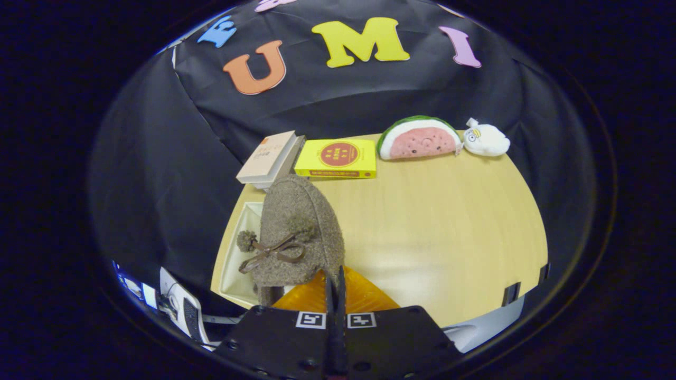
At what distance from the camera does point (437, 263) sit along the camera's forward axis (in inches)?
12.55

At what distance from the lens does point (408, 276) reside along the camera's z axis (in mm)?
316

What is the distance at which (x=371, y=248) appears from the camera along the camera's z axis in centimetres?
38.9

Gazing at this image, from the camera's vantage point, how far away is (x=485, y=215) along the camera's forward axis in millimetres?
358

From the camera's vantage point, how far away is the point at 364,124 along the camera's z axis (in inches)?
30.03

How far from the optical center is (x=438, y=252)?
33.6cm

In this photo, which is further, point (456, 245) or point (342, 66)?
point (342, 66)

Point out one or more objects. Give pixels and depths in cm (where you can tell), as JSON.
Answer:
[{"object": "watermelon-slice plush", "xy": [418, 138], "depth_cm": 48.3}, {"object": "small white plush", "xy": [487, 139]}, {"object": "yellow book", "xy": [338, 158], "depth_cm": 55.9}, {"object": "brown fuzzy shoe", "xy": [298, 232]}]

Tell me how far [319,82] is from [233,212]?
725mm

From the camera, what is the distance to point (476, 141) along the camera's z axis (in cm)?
44.3

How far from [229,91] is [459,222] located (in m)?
1.16

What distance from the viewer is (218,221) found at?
0.79 meters

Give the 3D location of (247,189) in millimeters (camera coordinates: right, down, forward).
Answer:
(-402, -18, 642)

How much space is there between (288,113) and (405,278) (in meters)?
0.87

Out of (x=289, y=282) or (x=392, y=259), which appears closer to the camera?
(x=289, y=282)

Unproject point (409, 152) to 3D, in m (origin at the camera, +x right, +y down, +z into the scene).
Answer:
(0.221, -0.153, 0.522)

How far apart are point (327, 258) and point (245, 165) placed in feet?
1.93

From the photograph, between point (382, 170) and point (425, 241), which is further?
point (382, 170)
